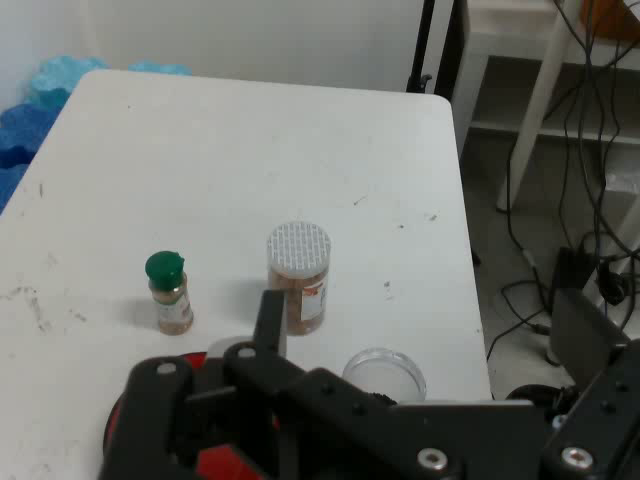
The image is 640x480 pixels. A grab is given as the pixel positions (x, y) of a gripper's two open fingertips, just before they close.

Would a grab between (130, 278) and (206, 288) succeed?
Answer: Yes

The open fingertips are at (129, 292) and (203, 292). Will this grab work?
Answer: Yes

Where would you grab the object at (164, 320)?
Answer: [[139, 290], [198, 276]]

